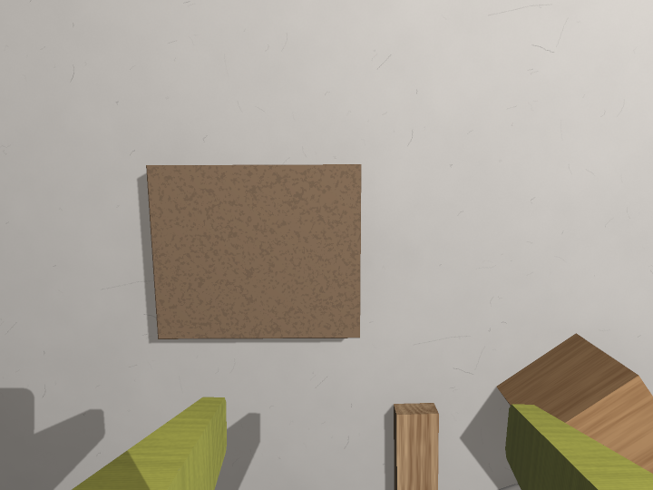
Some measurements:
Looking through the camera, the spot at pixel x=563, y=258 is about 289 mm away.
Looking through the camera, the spot at pixel x=262, y=0 is about 264 mm away.
Looking through the camera, the block @ x=415, y=446 is about 296 mm away.
Looking through the camera, the box @ x=256, y=250 is about 266 mm away.
Looking through the camera, the spot at pixel x=96, y=399 is about 305 mm away.
Looking through the camera, the spot at pixel x=509, y=296 is about 294 mm away.
The estimated distance from the spot at pixel x=262, y=0 to the box @ x=256, y=250 is 141 mm.
In camera coordinates, the spot at pixel x=366, y=171 has a depth of 280 mm.
